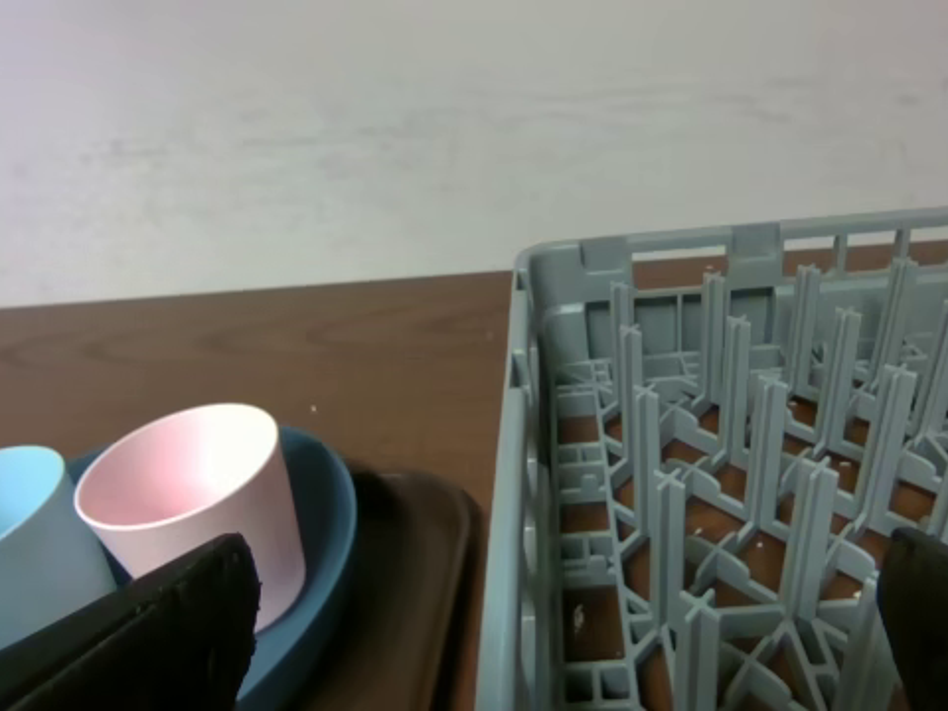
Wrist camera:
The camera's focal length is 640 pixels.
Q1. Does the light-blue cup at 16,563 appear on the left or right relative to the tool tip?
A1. Left, as far as I can tell.

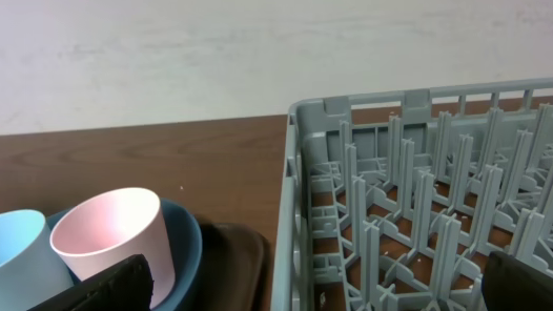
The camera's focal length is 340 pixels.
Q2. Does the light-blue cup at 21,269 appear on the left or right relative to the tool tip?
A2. Left, as far as I can tell.

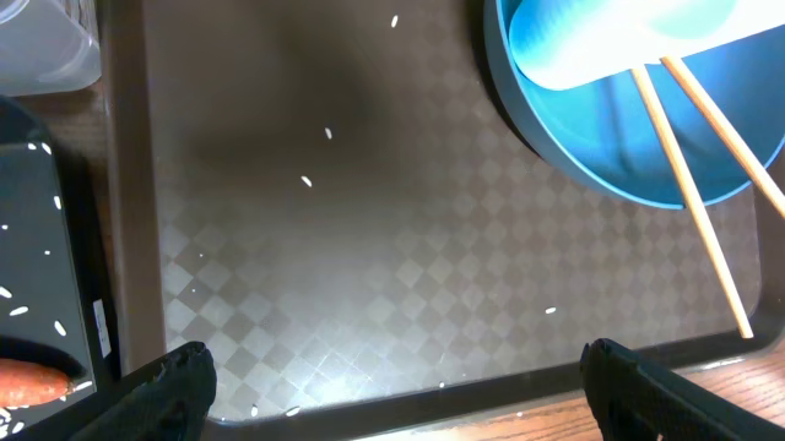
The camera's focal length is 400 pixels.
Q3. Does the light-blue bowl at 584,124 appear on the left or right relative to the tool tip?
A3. Right, as far as I can tell.

